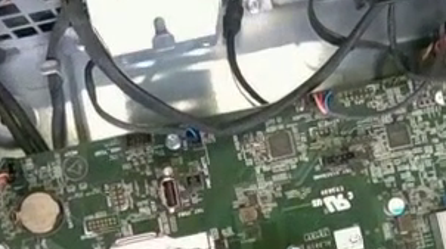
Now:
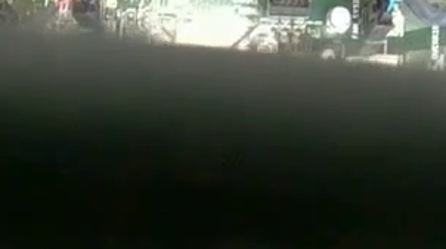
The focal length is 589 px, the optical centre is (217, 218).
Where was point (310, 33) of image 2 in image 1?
[158, 153]
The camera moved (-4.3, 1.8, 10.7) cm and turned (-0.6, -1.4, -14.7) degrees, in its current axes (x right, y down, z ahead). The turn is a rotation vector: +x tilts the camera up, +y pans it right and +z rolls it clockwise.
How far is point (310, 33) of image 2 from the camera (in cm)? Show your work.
Same point in image 1: (158, 153)
Lens distortion: small
With the camera's turn undone = (158, 153) rotated by (0.6, 1.4, 14.7) degrees = (191, 136)
Shift in x = 191 - 310 = -119 px
Pixels from centre = 191 - 217 = -26 px
Depth = (focal length × move right - pixels from centre × move ahead) / shift = (589 × (-4.3) - (-26) × 10.7) / (-119) = (-2532.7 - (-278.2)) / (-119) = -2254.5 / (-119) = 18.9 cm
